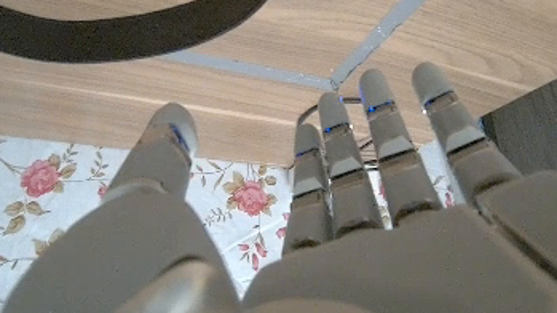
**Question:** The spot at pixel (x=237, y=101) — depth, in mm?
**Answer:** Around 413 mm.

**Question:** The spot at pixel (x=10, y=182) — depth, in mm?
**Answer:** Around 488 mm.

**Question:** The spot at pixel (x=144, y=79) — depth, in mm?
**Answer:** Around 369 mm.

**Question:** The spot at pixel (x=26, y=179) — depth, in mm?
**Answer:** Around 495 mm.

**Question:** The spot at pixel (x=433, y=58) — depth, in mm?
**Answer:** Around 334 mm.

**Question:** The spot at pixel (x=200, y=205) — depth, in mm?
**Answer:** Around 554 mm.

